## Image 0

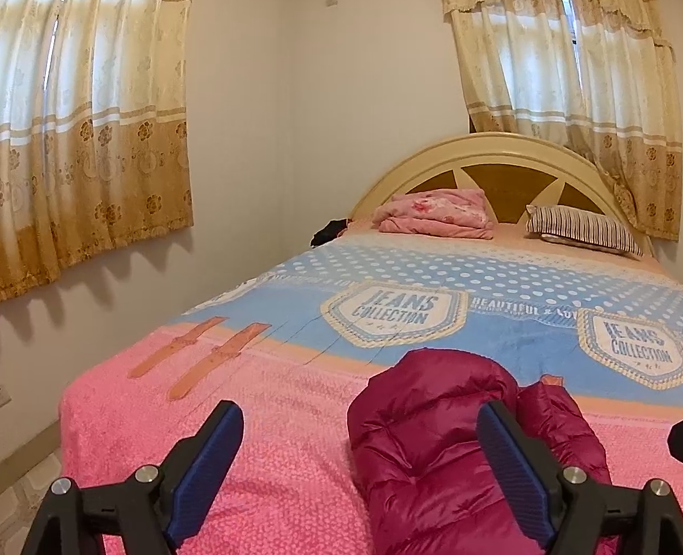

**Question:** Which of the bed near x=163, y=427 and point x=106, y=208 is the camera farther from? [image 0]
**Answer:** Point x=106, y=208

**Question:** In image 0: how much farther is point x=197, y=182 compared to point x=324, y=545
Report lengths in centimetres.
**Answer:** ~139.5 cm

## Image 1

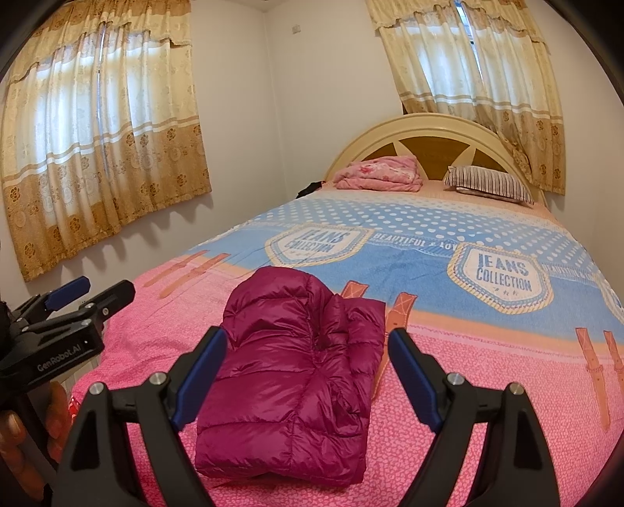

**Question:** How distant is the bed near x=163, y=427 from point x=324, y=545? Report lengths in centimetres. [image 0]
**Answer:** ~28.5 cm

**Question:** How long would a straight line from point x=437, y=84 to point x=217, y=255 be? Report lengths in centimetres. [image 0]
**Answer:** ~166.7 cm

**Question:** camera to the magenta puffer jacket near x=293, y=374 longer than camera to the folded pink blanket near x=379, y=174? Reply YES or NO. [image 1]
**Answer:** NO

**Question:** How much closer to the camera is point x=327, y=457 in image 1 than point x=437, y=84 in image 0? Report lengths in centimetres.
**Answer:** 160.9 cm

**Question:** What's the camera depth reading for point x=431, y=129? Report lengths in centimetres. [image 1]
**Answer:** ~139.7 cm

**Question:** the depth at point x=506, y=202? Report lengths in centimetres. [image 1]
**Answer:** ~103.7 cm

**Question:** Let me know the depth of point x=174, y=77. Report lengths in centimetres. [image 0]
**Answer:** ~127.9 cm

